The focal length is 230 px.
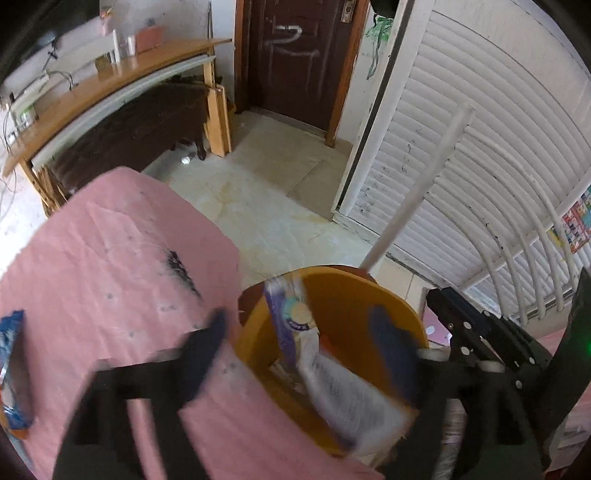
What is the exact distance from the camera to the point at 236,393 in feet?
0.350

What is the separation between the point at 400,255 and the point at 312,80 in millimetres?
1237

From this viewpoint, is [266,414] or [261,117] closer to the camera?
[266,414]

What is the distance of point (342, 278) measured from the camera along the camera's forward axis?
284 mm

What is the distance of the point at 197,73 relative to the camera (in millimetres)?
1152

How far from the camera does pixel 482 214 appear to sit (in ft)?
0.877

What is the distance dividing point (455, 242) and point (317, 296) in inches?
30.99

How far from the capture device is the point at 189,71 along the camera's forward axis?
1.097m

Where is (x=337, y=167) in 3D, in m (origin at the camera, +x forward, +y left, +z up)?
(1.396, -0.267, 0.463)

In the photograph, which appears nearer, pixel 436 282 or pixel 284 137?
pixel 436 282

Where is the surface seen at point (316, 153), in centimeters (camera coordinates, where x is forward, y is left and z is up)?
(145.7, -14.1, 58.4)

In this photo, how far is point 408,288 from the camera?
99.8 cm

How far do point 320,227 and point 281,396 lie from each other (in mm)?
867

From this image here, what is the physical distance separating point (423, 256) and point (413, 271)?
124mm

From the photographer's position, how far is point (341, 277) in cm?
28.2

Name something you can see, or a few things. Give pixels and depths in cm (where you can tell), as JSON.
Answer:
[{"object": "pink bed", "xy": [109, 266], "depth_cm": 13.2}, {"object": "yellow bin", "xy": [371, 307]}, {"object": "white slatted doors", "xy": [483, 154], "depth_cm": 23.2}, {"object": "purple-and-white wrapper", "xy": [322, 367]}, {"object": "blue snack packet", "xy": [11, 370]}]

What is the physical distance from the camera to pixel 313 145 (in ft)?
4.934

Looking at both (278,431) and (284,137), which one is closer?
(278,431)
